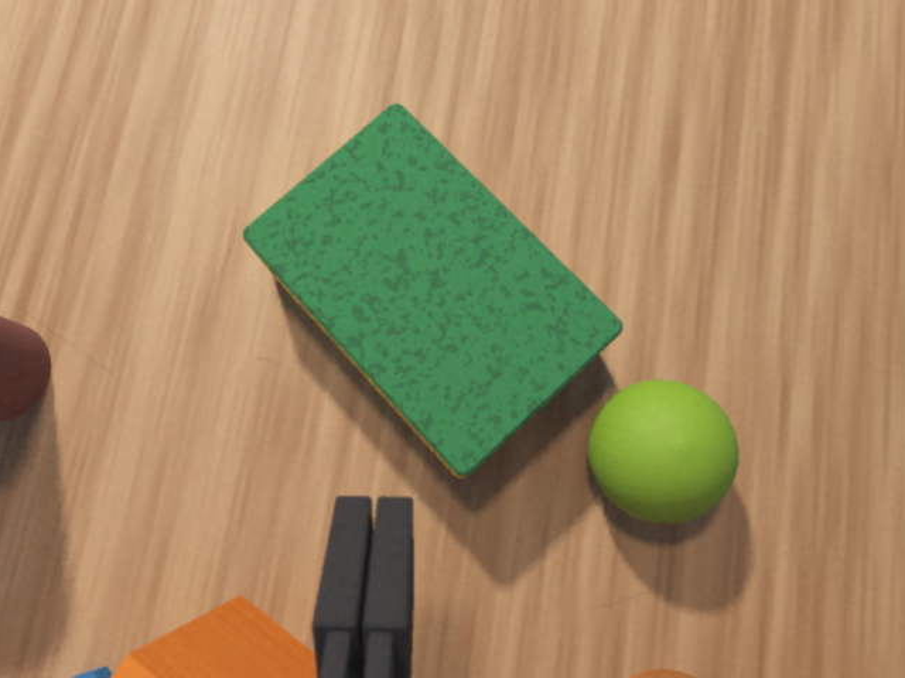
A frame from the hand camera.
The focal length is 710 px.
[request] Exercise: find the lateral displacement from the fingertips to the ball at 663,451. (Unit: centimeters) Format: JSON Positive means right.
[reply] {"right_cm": 6.9}
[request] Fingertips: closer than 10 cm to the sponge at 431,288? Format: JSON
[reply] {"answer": true}
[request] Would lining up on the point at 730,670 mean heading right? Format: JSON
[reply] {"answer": true}
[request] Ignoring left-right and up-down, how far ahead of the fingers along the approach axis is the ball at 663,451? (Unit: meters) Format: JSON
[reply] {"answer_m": 0.050}
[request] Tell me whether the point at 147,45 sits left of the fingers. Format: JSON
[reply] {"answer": true}
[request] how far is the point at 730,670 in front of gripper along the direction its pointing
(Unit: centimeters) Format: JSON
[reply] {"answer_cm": 4.2}
